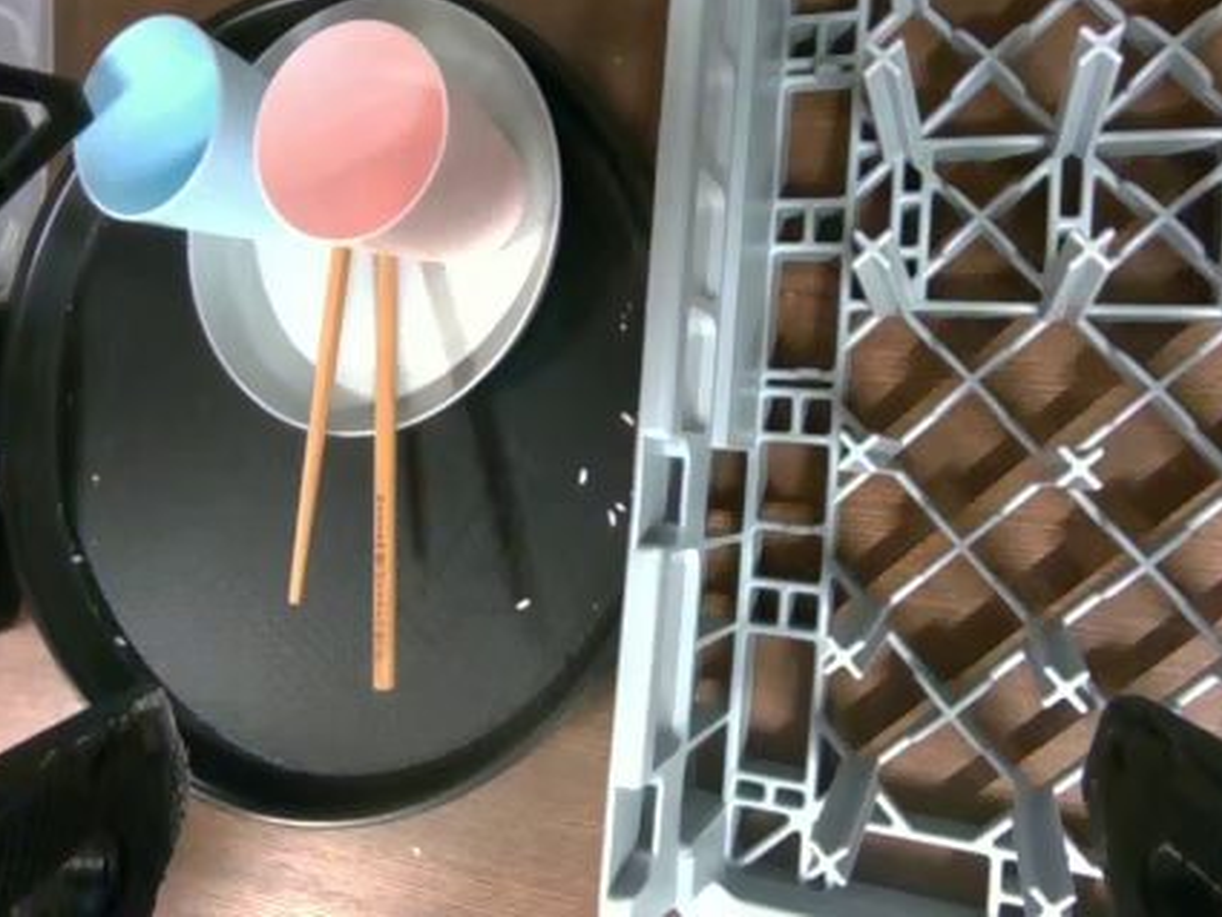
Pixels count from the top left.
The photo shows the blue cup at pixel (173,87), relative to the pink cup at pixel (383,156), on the left.
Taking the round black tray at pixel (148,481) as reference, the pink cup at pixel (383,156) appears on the right side in the photo.
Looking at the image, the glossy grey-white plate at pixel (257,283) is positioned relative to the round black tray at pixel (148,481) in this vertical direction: up.
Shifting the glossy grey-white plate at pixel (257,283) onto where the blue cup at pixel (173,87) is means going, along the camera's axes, 1.3 cm to the left, 7.3 cm up and 5.3 cm back.
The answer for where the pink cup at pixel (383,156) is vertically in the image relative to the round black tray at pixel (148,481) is up.
